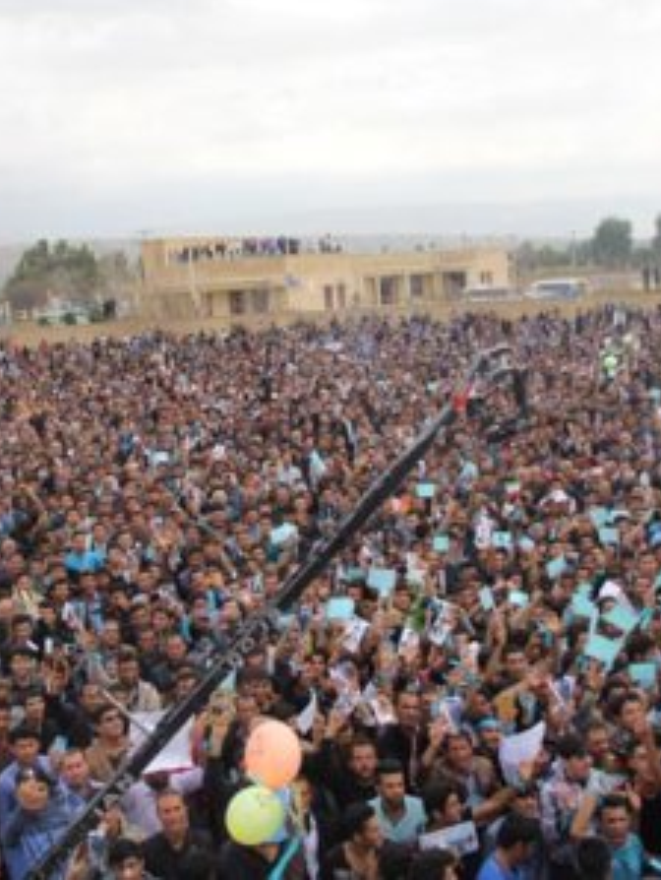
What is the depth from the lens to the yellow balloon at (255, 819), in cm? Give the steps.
Opposite edges: (224, 816), (286, 816)
Real span across the line of sight ≈ 23.3 cm
Span in pixels = 286 − 224 = 62 px
Focal length ≈ 1390 px
Depth = focal length × real span ÷ span in pixels = 1390 × 23.3 ÷ 62 = 522.4 cm
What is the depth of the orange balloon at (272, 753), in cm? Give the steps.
Opposite edges: (273, 718), (273, 790)
Real span across the line of sight ≈ 26.2 cm
Span in pixels = 790 − 718 = 72 px
Depth = focal length × real span ÷ span in pixels = 1390 × 26.2 ÷ 72 = 505.8 cm
